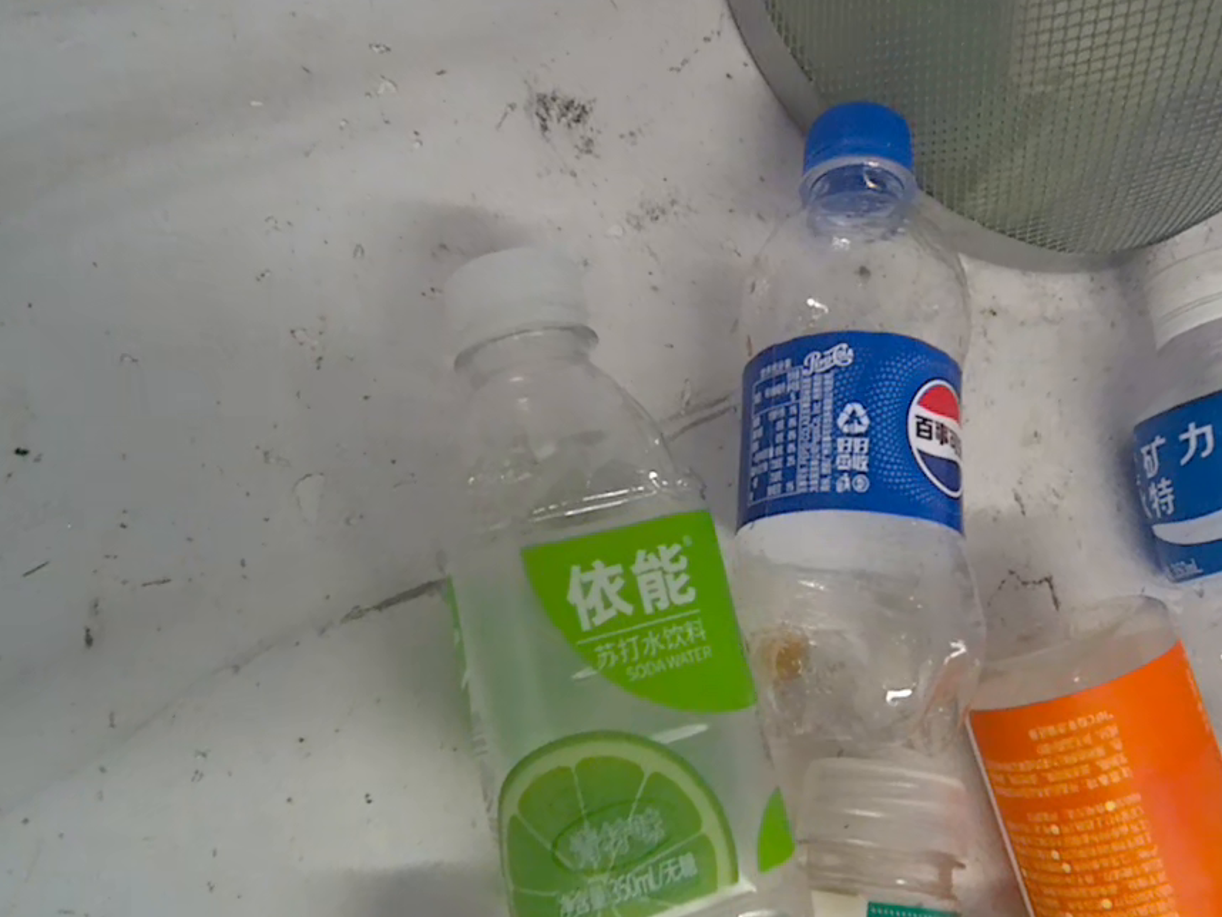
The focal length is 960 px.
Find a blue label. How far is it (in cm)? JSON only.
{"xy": [849, 402], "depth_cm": 22.3}
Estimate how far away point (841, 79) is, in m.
0.280
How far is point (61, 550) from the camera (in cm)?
21.3
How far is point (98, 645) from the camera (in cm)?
21.2
